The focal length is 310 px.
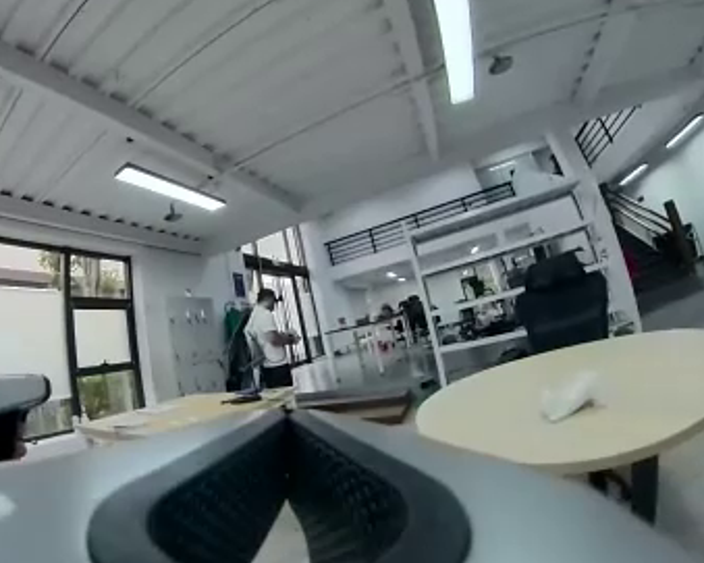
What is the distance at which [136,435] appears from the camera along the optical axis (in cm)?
114.3

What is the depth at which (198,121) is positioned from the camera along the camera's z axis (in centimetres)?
214.3

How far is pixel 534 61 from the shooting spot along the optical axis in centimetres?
242.0

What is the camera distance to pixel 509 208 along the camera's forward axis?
3152 millimetres

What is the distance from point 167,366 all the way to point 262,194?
2.446 meters

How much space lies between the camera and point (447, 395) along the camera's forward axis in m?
1.153

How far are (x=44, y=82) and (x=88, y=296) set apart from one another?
9.234ft

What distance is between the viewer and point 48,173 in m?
1.944

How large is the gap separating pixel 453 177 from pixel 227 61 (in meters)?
5.877

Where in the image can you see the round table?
(619, 377)

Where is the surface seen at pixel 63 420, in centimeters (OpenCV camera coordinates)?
(-302.9, 161.9, 238.4)

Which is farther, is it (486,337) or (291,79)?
(486,337)

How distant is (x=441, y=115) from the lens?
3016mm

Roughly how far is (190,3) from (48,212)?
283.1cm

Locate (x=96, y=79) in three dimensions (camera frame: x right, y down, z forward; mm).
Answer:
(-1615, -1312, 1358)

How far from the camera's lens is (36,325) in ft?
7.683

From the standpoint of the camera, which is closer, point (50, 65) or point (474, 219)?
point (50, 65)

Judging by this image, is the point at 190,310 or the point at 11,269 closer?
the point at 11,269
